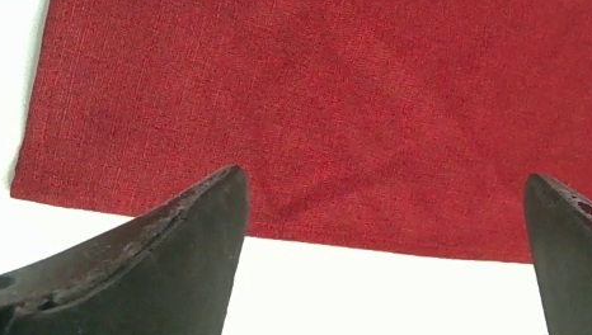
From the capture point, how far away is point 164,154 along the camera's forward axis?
0.262 m

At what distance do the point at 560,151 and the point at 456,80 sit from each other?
11.4 centimetres

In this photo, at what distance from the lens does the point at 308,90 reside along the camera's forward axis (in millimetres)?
281

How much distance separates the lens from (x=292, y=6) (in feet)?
0.879

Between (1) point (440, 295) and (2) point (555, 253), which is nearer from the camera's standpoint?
(2) point (555, 253)

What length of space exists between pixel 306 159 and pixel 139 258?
0.652 ft

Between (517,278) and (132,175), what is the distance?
0.270 m

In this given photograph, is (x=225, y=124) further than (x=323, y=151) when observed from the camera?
No

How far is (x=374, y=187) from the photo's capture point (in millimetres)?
312

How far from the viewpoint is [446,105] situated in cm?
31.8

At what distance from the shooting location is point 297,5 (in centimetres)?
26.9

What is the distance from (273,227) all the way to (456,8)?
16.3 centimetres

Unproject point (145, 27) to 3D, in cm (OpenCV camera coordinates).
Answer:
(-6.4, -6.1, 24.4)

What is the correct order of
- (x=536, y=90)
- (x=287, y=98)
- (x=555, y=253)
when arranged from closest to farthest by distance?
1. (x=555, y=253)
2. (x=287, y=98)
3. (x=536, y=90)

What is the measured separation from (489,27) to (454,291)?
173 mm

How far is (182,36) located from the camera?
9.88 inches

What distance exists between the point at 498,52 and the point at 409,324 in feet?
0.594

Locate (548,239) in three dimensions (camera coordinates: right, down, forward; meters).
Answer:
(0.058, 0.017, 0.120)

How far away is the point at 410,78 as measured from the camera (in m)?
0.304

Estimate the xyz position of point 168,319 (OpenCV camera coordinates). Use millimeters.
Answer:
(-23, 27, 107)

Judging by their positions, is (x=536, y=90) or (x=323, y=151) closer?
(x=323, y=151)

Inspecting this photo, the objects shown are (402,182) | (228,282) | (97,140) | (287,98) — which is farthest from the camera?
(402,182)

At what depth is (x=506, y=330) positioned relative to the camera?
1.264 ft
